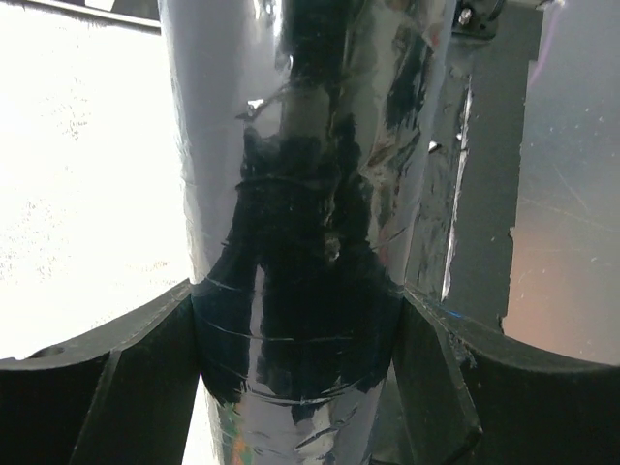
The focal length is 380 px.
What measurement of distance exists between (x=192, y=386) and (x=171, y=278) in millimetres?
226

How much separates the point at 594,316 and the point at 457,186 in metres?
0.16

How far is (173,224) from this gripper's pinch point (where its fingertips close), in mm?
231

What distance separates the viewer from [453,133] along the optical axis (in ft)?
1.20

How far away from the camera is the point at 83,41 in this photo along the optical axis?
15.51 inches

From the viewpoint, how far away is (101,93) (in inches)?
14.94

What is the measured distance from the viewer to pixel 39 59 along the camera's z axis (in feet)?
1.28

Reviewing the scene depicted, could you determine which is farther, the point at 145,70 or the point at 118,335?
the point at 145,70

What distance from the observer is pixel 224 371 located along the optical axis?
10.7cm

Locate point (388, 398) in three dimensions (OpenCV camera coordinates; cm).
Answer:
(7.2, 13.4, 31.2)

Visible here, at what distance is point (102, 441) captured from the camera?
2.74 inches

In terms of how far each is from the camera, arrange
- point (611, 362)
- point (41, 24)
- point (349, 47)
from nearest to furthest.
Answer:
point (349, 47), point (611, 362), point (41, 24)

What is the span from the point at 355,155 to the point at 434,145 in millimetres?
316

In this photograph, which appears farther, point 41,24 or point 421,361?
point 41,24

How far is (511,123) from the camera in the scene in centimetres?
36.5

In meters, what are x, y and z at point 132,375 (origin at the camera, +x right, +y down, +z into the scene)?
(-0.036, 0.030, 0.080)

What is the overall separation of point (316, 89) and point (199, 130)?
27 millimetres

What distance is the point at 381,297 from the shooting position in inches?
3.90

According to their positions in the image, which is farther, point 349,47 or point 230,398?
point 230,398

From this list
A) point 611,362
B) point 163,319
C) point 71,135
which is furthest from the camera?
point 71,135

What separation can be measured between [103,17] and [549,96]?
46.2 cm

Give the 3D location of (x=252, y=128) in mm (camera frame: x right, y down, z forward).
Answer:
(-10, -21, 73)

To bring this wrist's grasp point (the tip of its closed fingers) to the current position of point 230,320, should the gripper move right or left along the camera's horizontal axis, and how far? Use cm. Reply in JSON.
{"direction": "left", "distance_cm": 1.7}

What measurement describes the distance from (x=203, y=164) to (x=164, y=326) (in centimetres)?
4.5

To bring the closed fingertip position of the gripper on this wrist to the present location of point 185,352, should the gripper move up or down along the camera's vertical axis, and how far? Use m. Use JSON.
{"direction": "down", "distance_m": 0.017}

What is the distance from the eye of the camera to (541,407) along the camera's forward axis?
0.178ft

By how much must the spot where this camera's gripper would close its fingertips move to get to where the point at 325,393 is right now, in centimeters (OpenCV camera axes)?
(0.8, 2.5, -4.6)
